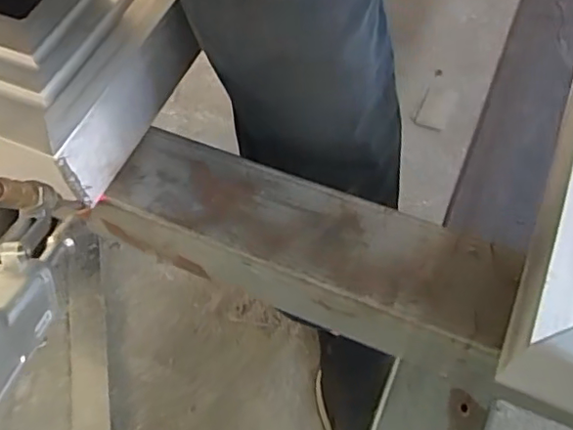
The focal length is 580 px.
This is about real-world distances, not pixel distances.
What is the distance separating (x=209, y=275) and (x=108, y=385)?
41.4 centimetres

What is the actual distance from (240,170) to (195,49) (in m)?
0.125

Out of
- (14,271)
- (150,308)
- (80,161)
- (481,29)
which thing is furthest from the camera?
(481,29)

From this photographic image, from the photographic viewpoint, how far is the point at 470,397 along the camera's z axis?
17.69 inches

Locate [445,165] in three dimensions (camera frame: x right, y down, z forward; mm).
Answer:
(282, -88, 1036)

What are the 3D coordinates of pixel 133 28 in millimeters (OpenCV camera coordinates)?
(-115, -140, 439)

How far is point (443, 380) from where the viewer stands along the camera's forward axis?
0.444 m

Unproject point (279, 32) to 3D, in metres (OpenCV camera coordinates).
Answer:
(-0.005, -0.116, 0.373)

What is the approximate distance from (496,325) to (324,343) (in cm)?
39.0

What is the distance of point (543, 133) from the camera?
563mm

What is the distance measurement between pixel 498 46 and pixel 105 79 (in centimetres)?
91.4

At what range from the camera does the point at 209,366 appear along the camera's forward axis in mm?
814

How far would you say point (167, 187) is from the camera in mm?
451

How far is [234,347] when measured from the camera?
0.824 metres

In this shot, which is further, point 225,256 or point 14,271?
point 225,256

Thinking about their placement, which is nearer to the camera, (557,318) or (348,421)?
(557,318)

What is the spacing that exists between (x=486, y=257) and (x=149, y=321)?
1.859 feet

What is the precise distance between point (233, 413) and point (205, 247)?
1.376 feet

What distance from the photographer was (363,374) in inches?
27.63

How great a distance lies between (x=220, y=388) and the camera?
79.8 cm

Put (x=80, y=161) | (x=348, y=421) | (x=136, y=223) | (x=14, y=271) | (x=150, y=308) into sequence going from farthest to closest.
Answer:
(x=150, y=308) → (x=348, y=421) → (x=136, y=223) → (x=80, y=161) → (x=14, y=271)

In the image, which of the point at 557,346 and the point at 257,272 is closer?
the point at 557,346

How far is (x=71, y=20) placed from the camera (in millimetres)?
444
